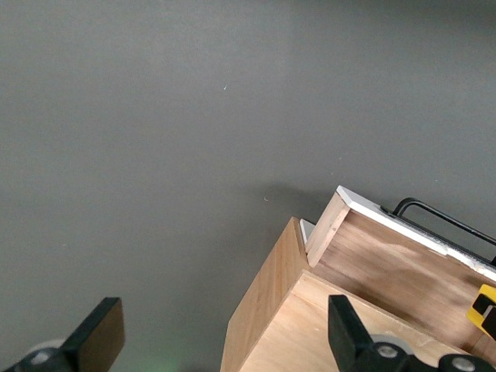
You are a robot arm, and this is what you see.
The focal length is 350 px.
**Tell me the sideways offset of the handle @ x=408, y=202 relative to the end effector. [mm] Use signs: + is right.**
220

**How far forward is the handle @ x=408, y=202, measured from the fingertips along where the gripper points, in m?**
0.302

